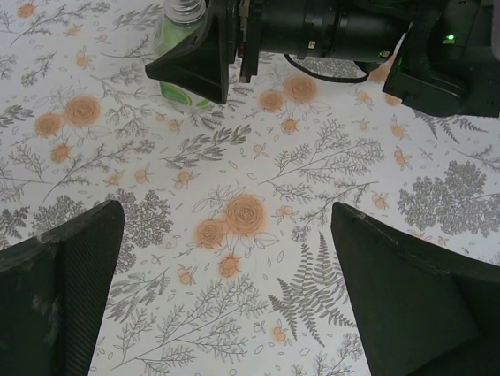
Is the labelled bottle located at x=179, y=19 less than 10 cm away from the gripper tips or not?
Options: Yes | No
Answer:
No
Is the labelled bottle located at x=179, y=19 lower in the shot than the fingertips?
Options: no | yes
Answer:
no
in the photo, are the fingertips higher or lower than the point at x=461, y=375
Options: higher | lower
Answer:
higher
